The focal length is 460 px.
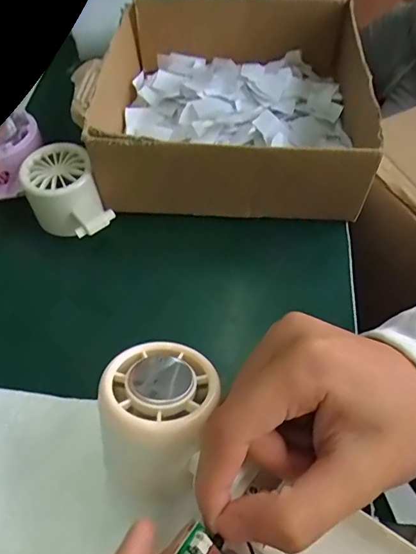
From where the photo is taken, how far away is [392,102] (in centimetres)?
72.1

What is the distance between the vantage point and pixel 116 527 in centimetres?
23.2

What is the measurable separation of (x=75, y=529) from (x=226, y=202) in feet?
0.74

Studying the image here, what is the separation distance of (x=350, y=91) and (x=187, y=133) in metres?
0.14

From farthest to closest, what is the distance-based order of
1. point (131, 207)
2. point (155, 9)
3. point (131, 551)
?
point (155, 9)
point (131, 207)
point (131, 551)

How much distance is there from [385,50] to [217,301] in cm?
59.4

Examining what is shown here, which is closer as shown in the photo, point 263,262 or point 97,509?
point 97,509

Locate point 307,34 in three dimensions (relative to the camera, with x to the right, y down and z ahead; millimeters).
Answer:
(96, -233, 435)

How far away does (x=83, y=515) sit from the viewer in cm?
23.5

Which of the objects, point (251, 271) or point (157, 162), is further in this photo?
point (251, 271)

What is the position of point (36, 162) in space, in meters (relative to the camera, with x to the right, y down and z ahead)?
(-0.126, -0.084, 0.335)

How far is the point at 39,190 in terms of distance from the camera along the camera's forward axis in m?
0.32

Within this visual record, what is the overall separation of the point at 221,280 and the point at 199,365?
163mm

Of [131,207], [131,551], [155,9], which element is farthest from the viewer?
[155,9]

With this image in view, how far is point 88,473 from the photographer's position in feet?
0.80

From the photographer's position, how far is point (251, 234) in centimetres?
36.1

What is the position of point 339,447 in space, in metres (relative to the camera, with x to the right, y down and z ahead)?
(0.052, 0.067, 0.180)

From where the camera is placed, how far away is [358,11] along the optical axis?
0.47 meters

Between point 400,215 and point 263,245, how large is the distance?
4.43 inches

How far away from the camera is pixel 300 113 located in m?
0.39

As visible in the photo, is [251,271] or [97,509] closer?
[97,509]

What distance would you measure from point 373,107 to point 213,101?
0.449 ft

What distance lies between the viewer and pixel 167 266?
371 mm
